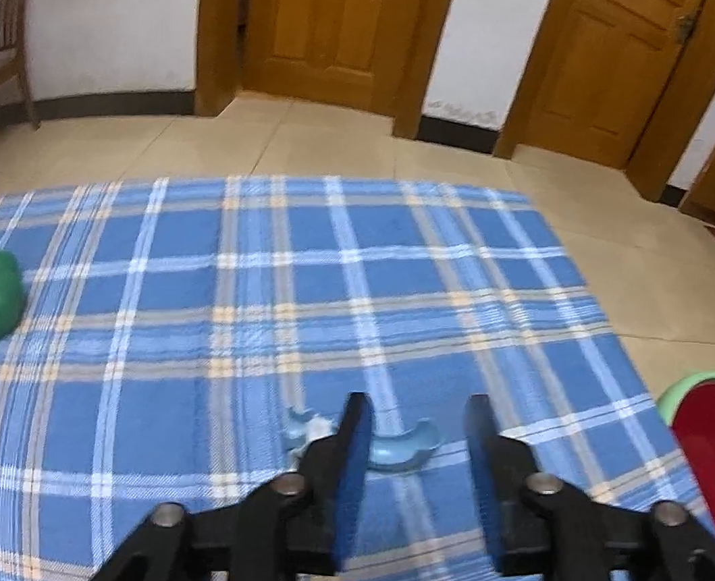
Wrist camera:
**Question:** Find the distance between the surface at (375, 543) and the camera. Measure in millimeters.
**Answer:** It's roughly 162 millimeters from the lens.

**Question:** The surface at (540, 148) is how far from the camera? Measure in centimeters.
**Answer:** The depth is 188.1 centimeters.

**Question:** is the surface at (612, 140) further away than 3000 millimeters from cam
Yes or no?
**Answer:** No

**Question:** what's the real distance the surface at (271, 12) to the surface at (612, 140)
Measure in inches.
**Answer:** About 73.0 inches apart.

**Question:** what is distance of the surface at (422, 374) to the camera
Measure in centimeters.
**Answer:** Estimated at 22.9 centimeters.

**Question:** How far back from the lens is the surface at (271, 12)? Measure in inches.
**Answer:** I'd say 62.2 inches.

